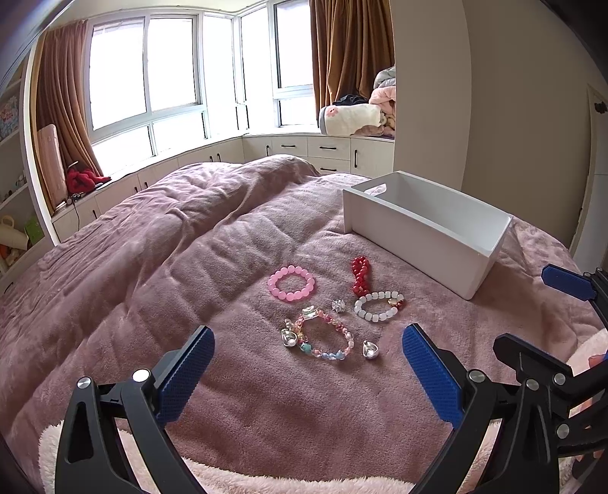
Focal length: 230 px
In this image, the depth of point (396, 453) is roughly 16 cm.
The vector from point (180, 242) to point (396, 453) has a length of 49 cm.
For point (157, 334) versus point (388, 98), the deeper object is point (388, 98).
